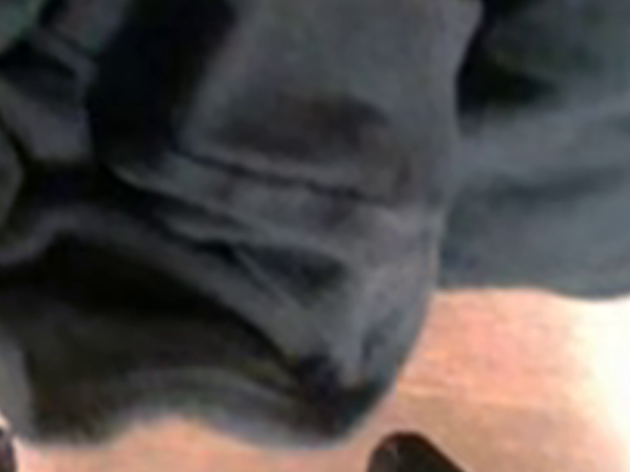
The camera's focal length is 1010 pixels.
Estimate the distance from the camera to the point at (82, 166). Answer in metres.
0.183
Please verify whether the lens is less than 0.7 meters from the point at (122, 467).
yep
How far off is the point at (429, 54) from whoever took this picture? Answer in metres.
0.163
